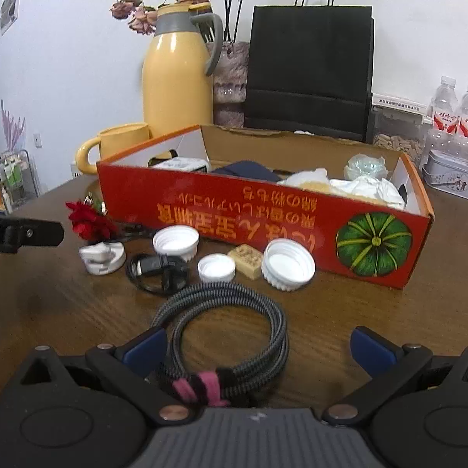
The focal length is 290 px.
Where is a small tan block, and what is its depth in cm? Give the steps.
Position in the image: (246, 260)
Opposite edges: (239, 273), (254, 248)
Size in pixels = √((254 − 239)² + (273 − 248)²) = 29 px
Actual size ≈ 2.5 cm
Distance from the camera = focal length × actual size / size in pixels = 290 × 2.5 / 29 = 25.0 cm
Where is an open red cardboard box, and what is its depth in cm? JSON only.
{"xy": [260, 228], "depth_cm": 23.8}
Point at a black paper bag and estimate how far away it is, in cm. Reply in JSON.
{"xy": [309, 69], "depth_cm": 46.6}
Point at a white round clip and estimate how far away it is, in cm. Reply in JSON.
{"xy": [103, 256], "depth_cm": 21.9}
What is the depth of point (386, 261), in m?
0.21
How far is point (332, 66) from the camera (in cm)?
44.4
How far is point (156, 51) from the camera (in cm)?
39.9
